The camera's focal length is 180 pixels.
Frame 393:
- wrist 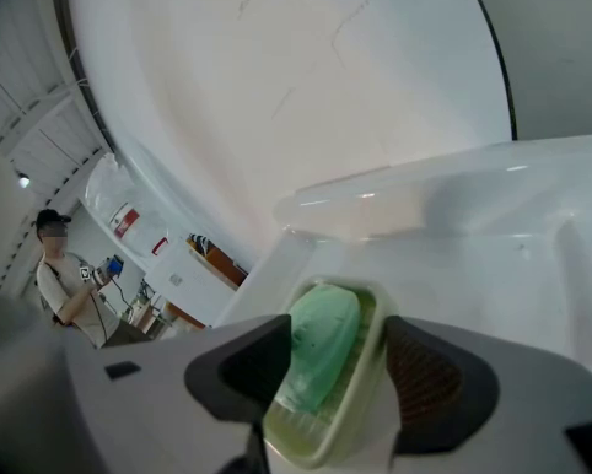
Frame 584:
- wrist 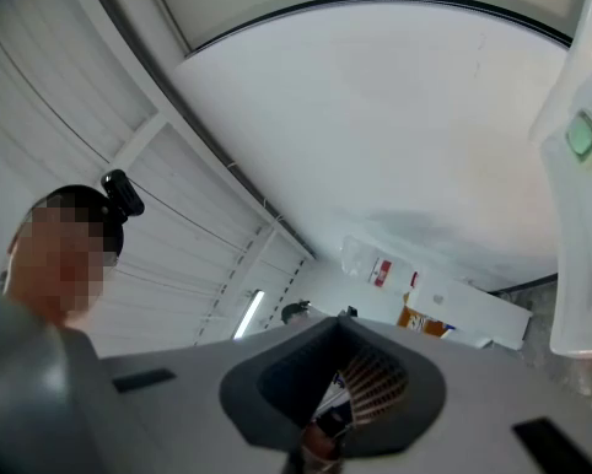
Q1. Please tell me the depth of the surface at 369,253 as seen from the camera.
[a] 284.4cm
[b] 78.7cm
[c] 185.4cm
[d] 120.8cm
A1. [d] 120.8cm

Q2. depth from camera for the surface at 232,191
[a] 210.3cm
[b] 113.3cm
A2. [a] 210.3cm

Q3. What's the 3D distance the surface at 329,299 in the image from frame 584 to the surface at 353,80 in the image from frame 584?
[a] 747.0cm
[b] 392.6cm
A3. [b] 392.6cm

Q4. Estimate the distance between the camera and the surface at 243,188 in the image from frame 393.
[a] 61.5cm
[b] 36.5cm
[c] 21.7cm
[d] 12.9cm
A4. [b] 36.5cm

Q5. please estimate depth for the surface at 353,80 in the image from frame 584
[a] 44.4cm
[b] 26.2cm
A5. [a] 44.4cm

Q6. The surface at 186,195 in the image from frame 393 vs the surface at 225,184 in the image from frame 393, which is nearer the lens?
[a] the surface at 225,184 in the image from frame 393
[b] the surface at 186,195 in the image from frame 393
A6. [a] the surface at 225,184 in the image from frame 393

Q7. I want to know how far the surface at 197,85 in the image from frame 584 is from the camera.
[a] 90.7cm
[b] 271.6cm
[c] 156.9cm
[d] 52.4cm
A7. [a] 90.7cm

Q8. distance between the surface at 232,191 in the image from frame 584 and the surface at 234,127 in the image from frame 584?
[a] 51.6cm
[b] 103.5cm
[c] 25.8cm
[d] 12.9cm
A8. [b] 103.5cm

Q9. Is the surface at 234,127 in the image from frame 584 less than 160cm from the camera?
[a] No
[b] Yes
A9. [b] Yes

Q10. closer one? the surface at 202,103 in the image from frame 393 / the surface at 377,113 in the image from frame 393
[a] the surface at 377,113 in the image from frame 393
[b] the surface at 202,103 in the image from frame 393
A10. [a] the surface at 377,113 in the image from frame 393

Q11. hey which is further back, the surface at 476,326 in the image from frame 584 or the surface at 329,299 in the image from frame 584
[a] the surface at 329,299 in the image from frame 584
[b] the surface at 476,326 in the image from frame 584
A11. [a] the surface at 329,299 in the image from frame 584

